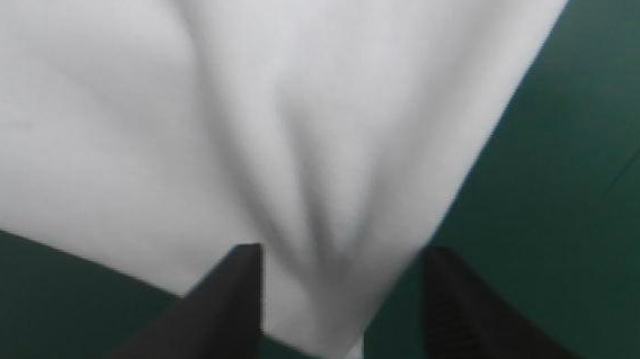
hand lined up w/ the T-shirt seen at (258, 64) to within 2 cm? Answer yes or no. no
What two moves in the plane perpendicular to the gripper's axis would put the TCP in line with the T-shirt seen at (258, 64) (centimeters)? 2.2 cm left / 4.0 cm up
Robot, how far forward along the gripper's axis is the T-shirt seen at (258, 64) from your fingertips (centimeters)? approximately 4.2 cm
